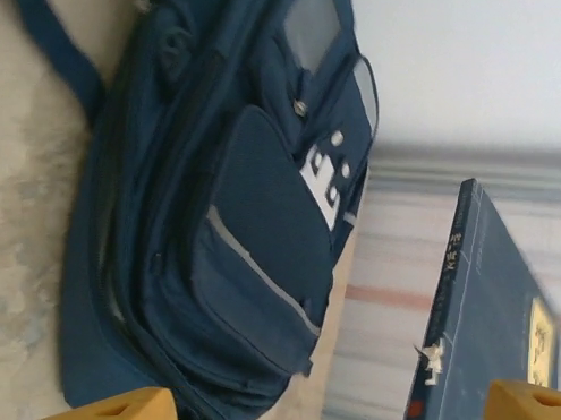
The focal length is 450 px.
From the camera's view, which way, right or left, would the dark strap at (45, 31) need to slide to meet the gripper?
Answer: right
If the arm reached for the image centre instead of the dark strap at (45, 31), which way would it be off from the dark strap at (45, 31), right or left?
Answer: right
